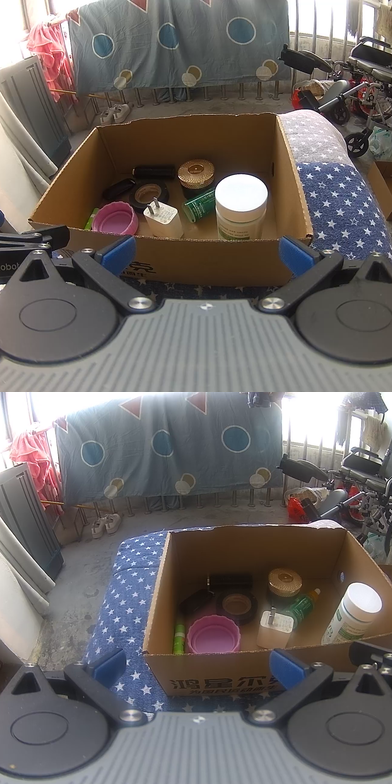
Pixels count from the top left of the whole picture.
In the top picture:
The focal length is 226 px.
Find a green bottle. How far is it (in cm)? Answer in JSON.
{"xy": [201, 205], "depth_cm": 33.1}
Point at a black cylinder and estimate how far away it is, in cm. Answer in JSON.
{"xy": [155, 171], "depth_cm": 38.8}
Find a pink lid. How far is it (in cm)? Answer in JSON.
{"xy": [115, 221], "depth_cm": 33.1}
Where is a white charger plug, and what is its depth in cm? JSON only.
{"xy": [163, 222], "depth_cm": 28.9}
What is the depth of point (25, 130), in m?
0.942
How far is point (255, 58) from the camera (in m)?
1.531
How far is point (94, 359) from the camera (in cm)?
3.8
